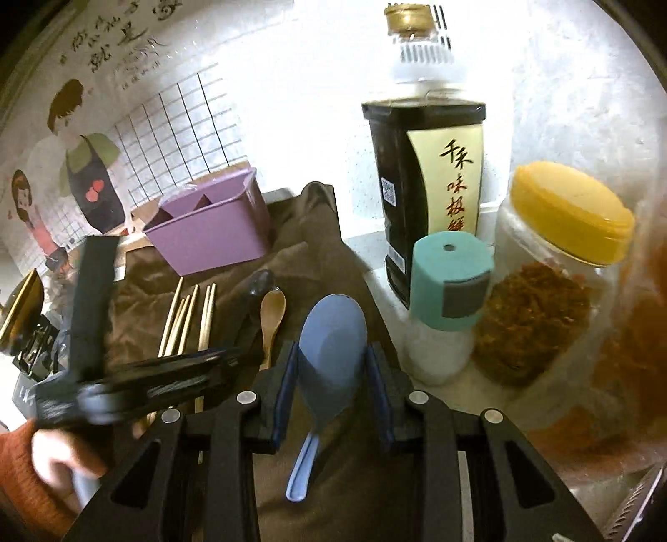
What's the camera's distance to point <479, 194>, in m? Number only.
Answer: 0.169
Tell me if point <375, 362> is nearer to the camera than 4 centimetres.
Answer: no
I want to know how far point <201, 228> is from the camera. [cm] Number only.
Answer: 30.8
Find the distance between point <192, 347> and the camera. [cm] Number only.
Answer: 26.2
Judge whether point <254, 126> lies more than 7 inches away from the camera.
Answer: yes
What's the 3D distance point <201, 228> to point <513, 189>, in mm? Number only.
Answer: 341
